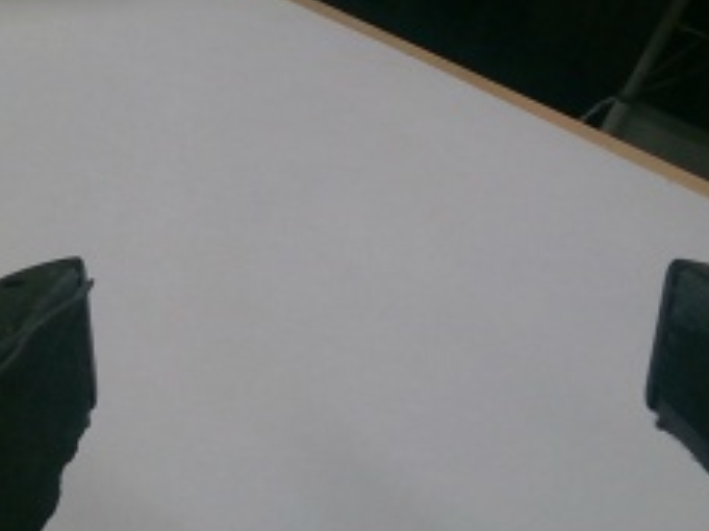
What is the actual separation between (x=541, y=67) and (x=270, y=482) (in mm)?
1772

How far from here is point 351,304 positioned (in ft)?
0.799

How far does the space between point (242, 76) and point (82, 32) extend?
0.305 ft

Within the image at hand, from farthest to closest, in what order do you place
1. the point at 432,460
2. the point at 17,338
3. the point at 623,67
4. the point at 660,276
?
the point at 623,67 → the point at 660,276 → the point at 432,460 → the point at 17,338

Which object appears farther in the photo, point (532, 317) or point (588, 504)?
point (532, 317)

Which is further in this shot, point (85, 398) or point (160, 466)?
point (160, 466)

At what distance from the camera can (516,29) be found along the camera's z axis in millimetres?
1775

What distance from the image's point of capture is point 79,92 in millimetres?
314

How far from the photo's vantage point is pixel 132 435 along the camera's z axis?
17.3 centimetres

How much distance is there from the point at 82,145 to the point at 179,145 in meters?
0.042

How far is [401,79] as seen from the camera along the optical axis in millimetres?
458

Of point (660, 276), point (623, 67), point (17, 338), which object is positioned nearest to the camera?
point (17, 338)

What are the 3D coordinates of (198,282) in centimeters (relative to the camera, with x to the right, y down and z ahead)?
(-5.3, 0.6, 22.8)

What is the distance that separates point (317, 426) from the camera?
0.638 ft

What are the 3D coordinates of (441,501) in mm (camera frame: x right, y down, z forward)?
(23, 64, 187)

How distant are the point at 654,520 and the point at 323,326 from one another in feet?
0.375

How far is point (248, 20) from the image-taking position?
47.0 centimetres

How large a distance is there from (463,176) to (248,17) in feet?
0.716

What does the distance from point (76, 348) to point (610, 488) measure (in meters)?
0.177

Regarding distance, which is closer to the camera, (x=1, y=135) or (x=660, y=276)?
(x=1, y=135)

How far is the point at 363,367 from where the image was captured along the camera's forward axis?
220 millimetres

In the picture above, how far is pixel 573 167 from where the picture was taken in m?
0.415

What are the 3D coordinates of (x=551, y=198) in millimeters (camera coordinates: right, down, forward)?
(104, -36, 369)
